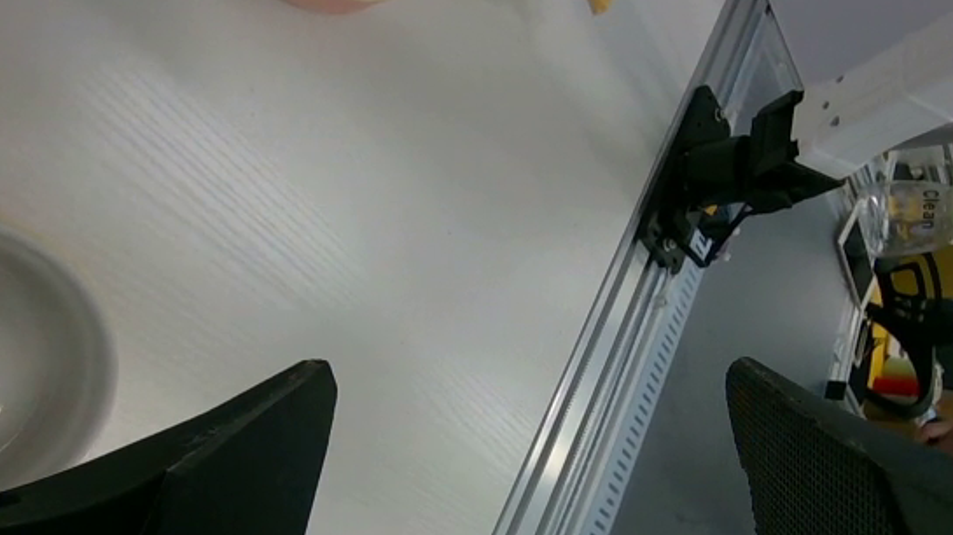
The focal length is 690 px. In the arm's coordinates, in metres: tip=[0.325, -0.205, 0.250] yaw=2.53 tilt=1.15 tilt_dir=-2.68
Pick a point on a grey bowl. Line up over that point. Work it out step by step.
Grey bowl: pixel (23, 310)
Spot straight below the gripper: (158, 355)
Offset right in the picture ~ -0.056 m
Offset up in the picture ~ 0.019 m
Picture right, in the arm's axes = (cos(yaw), sin(yaw)) = (cos(2.53), sin(2.53)) = (-0.819, 0.574)
Picture up, in the arm's axes = (-sin(yaw), cos(yaw)) = (-0.574, -0.819)
Move = offset right * picture right + offset up * picture up = -0.056 * (-0.819, 0.574) + 0.019 * (-0.574, -0.819) = (0.035, -0.048) m
Target = tip + move = (0.325, -0.205) + (0.035, -0.048) = (0.360, -0.253) m
Length of the move = sqrt(0.035**2 + (-0.048)**2) = 0.059 m
Lined up to begin with (within 0.02 m)? 0.059 >= 0.02, so no
